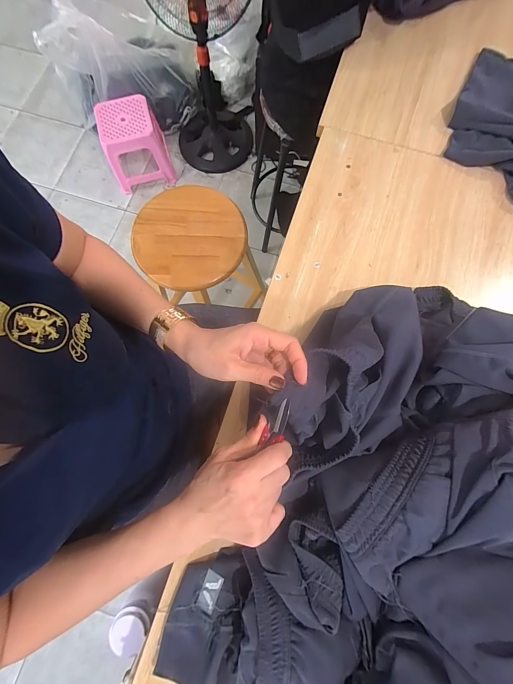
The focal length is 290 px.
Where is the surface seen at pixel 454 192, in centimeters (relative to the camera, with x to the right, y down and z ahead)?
(37.8, -28.5, 55.0)

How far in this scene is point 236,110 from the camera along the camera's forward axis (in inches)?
61.09

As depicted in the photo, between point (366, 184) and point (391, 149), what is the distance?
98 millimetres

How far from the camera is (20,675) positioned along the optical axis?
0.969 metres

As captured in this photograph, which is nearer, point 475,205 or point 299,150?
point 475,205

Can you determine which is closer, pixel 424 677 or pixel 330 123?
pixel 424 677

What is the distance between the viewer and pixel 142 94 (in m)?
1.241

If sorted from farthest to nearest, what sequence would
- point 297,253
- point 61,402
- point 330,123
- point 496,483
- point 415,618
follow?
point 330,123 → point 297,253 → point 415,618 → point 496,483 → point 61,402

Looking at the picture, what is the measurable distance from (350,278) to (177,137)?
4.659ft

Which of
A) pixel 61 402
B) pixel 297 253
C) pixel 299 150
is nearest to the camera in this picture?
pixel 61 402

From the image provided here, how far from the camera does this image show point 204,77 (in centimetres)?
139.2

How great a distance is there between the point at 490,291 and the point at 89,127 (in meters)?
1.773

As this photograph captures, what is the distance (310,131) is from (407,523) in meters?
0.921

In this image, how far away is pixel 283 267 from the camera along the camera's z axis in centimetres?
52.1

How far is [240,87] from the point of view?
1.496 metres

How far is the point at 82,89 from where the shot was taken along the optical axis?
49.65 inches

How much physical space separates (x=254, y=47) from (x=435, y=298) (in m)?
1.609

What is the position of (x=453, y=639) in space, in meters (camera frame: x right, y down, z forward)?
(0.196, 0.297, 0.287)

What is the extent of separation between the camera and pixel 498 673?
26.3cm

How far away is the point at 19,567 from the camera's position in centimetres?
19.9

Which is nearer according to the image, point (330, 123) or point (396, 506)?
point (396, 506)

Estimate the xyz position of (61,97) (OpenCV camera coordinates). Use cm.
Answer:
(-97.2, -121.5, 143.5)

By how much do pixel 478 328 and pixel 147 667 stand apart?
0.637m
